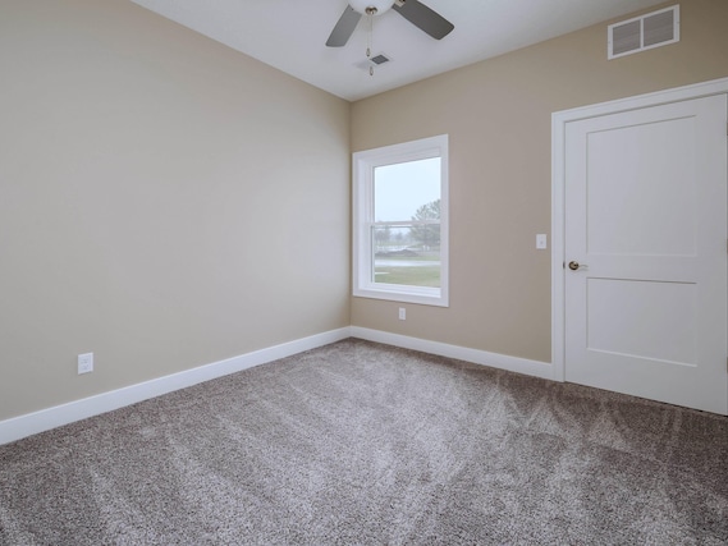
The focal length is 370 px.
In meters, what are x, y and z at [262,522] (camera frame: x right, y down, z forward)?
(-0.41, 1.01, 1.49)

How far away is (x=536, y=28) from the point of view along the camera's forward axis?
2.79 metres

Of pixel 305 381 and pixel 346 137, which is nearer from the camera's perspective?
pixel 305 381

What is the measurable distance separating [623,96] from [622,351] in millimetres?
1858

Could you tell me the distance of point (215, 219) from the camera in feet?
10.1

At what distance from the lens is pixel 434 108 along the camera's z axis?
3618mm

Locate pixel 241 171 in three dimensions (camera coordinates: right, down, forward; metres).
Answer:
(-1.08, -0.89, 3.24)

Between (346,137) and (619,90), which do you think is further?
(346,137)

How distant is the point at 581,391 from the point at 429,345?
1391mm

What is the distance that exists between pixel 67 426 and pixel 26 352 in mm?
522

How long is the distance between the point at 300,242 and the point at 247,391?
62.4 inches

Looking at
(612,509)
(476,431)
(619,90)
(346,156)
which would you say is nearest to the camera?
(612,509)

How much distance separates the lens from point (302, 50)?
3.14 metres

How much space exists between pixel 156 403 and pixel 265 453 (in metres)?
1.13

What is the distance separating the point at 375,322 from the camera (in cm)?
420

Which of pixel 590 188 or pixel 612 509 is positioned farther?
pixel 590 188

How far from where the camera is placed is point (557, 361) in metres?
2.99

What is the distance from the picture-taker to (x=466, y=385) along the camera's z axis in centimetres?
293

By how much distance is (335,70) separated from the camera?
3509 mm

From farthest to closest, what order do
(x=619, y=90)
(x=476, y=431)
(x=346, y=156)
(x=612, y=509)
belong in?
(x=346, y=156), (x=619, y=90), (x=476, y=431), (x=612, y=509)

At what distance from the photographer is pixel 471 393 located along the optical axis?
278 centimetres

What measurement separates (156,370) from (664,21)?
435 centimetres

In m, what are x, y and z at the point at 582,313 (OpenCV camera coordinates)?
(1.72, 0.32, 2.89)
